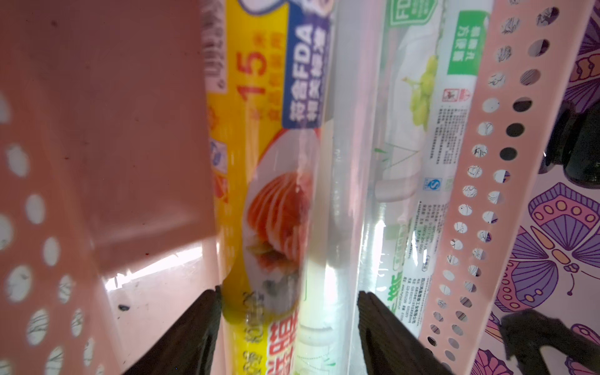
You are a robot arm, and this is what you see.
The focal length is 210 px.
is the surface at x=381, y=252 nearer to camera compared to the surface at x=487, y=298
Answer yes or no.
=> Yes
Which is closer to where the photo was taken from, the surface at x=145, y=332 or the surface at x=436, y=319? Answer in a sentence.
=> Pretty sure it's the surface at x=145, y=332.
Distance of the surface at x=447, y=97 from the lens? Tell me briefly.
=> Somewhere near 12.0 cm.
How far is the surface at x=91, y=310 from where the picture was taken? Answer in a sentence.
=> Its depth is about 9.3 cm.
I'd like the distance from the camera to the surface at x=204, y=236. Tell me briefly.
=> Estimated at 11.2 cm.
What's the straight distance from the surface at x=381, y=252 over to the surface at x=145, y=332? Tell me briefly.
=> roughly 13.6 cm
